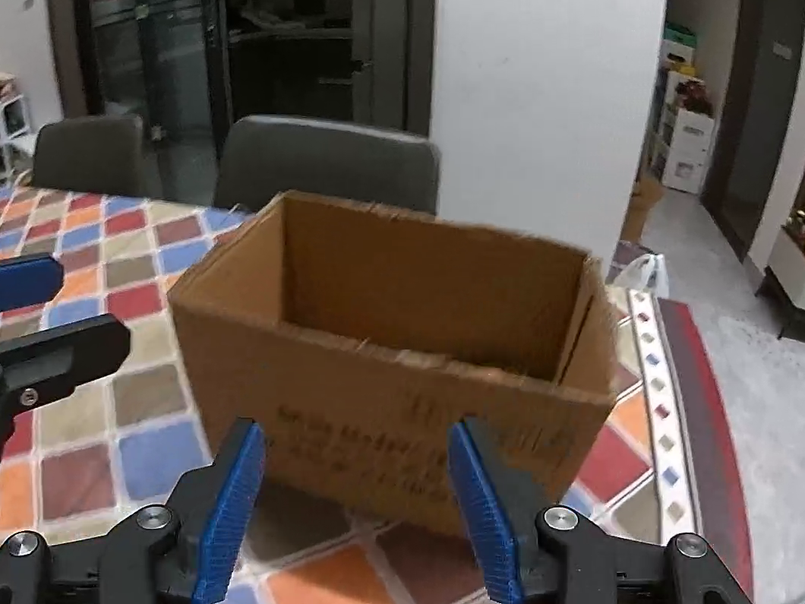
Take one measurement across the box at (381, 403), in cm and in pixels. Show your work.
Actual span ≈ 20.1 cm
Edge pixels: (360, 509), (419, 214)
Span in the image = √((419 - 360)² + (509 - 214)²) = 301 px
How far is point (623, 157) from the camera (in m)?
1.080
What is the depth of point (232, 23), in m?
2.998
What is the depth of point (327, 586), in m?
0.251
